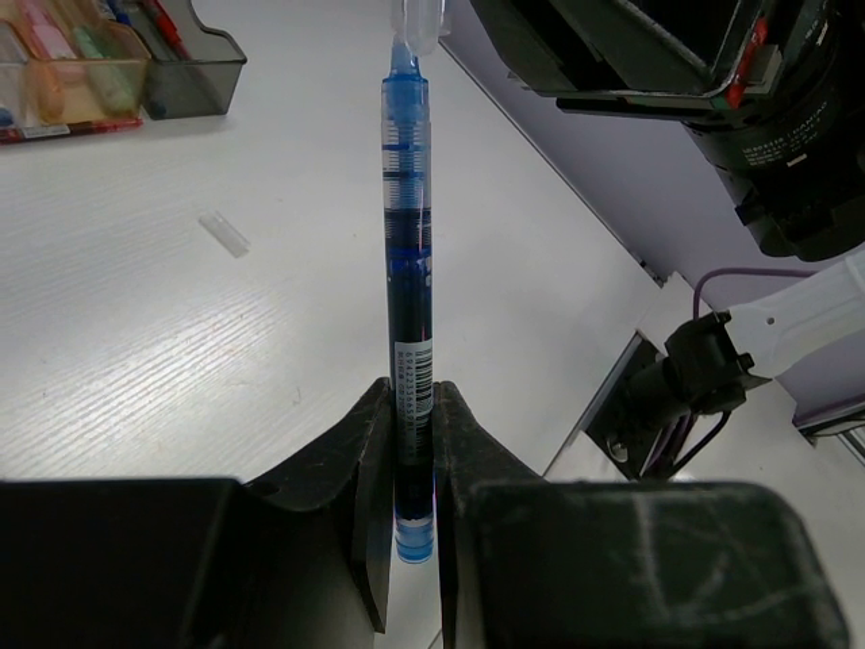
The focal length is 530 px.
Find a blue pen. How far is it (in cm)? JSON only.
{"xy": [403, 88], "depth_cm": 9.7}
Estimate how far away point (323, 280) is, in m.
0.464
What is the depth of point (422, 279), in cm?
10.9
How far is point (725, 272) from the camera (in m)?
0.757
